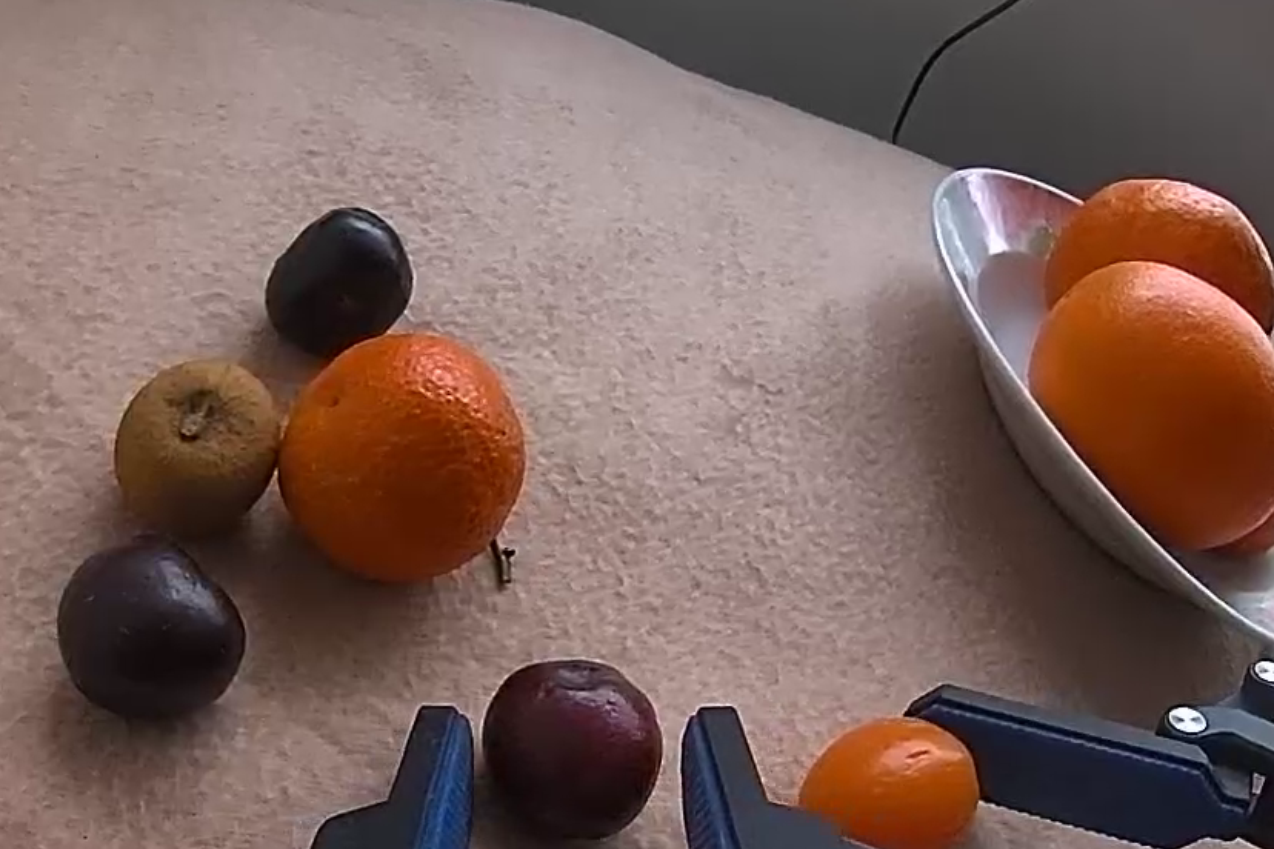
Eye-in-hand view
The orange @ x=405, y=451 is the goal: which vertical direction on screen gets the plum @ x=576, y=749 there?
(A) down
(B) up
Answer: B
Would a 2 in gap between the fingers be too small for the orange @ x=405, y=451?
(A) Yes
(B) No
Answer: B
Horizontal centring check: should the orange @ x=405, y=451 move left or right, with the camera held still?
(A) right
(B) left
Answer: A
